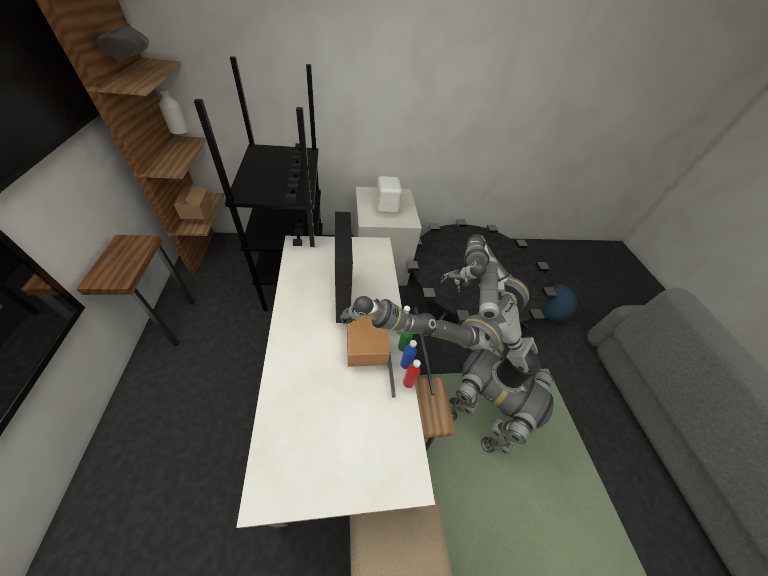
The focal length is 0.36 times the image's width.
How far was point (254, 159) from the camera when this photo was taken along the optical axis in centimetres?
206.1

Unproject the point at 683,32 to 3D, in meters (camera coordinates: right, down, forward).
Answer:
(2.165, -1.847, 2.165)

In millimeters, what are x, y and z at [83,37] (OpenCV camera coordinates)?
(-1528, -1274, 1523)

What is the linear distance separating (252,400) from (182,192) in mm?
1686

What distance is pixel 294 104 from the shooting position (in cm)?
227.1

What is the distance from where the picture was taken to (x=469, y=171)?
2.85 metres

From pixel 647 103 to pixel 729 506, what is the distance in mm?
2917

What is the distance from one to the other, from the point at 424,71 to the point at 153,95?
192.7 cm

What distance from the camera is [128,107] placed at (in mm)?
1846

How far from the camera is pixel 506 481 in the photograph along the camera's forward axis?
190.7 cm

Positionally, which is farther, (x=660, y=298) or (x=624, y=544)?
(x=660, y=298)

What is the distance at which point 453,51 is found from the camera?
2.12 meters

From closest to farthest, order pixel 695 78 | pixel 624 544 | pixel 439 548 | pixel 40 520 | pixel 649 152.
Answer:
1. pixel 439 548
2. pixel 40 520
3. pixel 624 544
4. pixel 695 78
5. pixel 649 152

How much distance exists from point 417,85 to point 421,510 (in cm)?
268.3

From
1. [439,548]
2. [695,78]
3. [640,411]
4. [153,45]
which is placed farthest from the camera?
[695,78]

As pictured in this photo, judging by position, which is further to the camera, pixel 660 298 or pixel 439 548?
pixel 660 298

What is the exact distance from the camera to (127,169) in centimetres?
215.0

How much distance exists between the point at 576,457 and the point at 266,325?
2469 mm

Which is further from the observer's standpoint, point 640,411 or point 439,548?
point 640,411

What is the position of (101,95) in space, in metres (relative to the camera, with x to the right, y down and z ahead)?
(-1.544, -1.052, 1.636)

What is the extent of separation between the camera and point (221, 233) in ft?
10.14

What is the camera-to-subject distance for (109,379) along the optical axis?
1971 millimetres

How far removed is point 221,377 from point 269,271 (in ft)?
2.75
